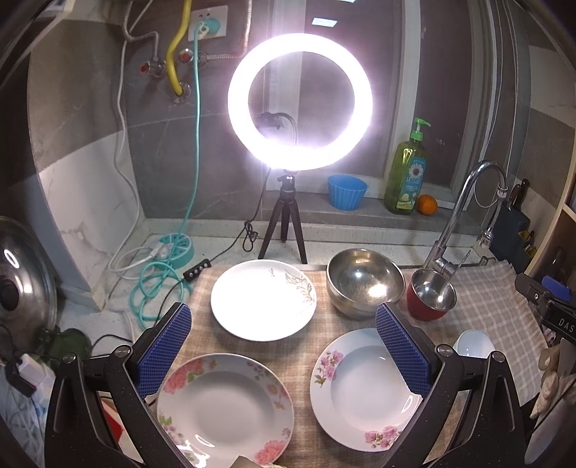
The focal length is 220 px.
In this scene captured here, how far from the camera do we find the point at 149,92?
37.2 cm

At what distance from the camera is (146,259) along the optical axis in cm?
43.5

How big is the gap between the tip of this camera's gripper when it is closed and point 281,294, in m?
0.308

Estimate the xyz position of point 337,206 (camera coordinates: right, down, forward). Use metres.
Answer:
(0.157, -0.097, 0.641)

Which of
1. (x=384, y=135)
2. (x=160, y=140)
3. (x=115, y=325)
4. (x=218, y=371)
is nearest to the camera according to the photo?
(x=218, y=371)

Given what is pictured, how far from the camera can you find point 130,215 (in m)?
0.513

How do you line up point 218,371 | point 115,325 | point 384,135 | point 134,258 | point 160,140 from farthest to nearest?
point 384,135
point 134,258
point 160,140
point 115,325
point 218,371

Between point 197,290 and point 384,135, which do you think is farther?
point 384,135

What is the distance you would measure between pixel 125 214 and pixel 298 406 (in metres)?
0.598

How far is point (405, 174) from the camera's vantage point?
534mm

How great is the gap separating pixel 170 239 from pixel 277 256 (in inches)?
11.97

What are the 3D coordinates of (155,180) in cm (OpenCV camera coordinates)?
(-33.2, -15.3, 48.9)

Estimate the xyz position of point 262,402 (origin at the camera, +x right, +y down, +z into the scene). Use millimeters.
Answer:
(-30, 229, 249)

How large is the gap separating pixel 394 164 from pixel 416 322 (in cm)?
43.8

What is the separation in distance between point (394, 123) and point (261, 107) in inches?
15.48

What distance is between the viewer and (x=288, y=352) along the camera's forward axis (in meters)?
0.332

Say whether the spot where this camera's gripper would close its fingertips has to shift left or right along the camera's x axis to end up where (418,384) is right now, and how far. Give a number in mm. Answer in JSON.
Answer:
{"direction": "right", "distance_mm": 49}

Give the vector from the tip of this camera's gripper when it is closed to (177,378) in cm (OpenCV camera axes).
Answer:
(-14.6, 15.5, 10.3)

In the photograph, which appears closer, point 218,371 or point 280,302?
point 218,371

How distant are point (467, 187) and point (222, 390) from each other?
60.6 centimetres

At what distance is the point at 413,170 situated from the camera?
0.528 metres

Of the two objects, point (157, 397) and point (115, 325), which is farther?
point (115, 325)

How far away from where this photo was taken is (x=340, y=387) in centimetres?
27.0

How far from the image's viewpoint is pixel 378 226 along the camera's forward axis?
0.640 metres

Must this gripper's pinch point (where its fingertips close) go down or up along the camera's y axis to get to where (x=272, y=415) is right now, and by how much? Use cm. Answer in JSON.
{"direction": "down", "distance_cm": 20.6}

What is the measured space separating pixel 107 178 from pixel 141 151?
0.114 metres

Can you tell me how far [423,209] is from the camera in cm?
66.4
